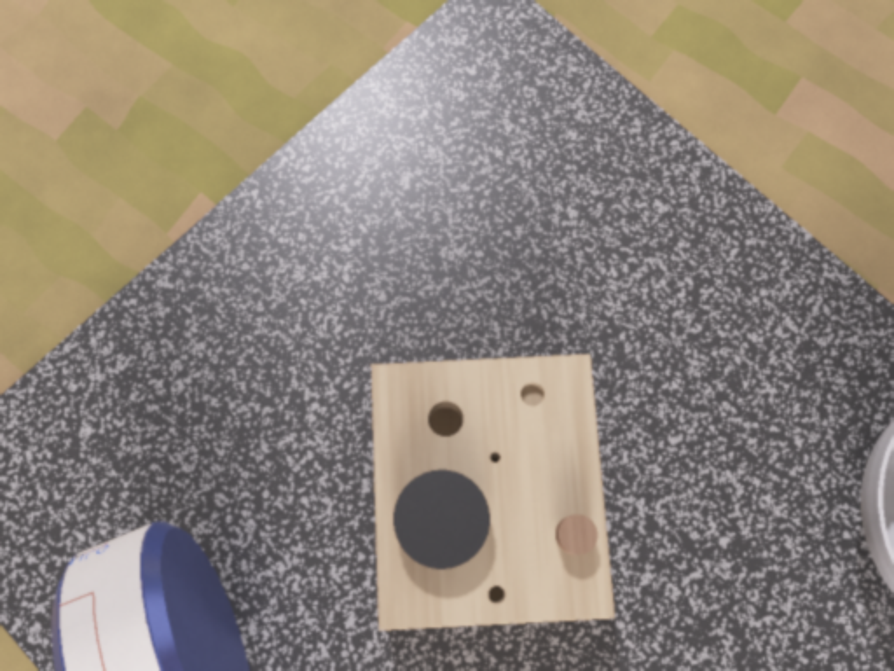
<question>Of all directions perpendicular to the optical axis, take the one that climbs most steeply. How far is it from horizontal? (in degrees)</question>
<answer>about 14 degrees</answer>
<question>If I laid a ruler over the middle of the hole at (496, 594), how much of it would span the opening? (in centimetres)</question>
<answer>about 0.6 cm</answer>
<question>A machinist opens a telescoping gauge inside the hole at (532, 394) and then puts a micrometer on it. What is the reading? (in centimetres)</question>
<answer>about 0.9 cm</answer>
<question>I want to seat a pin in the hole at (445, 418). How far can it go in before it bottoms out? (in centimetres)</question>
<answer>about 1.5 cm</answer>
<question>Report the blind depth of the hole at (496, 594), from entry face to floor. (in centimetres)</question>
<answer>about 0.9 cm</answer>
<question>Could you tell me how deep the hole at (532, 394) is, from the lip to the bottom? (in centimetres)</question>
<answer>about 0.5 cm</answer>
